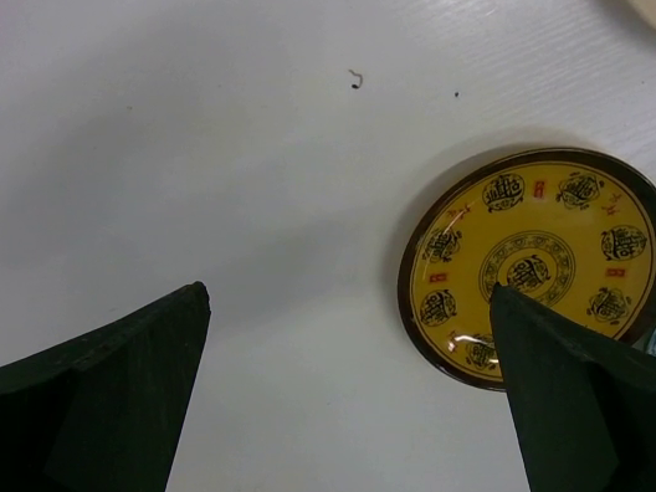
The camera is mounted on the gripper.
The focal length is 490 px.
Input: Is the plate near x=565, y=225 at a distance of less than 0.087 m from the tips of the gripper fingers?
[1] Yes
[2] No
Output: [2]
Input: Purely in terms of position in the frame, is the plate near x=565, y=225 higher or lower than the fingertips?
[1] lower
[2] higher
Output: [2]
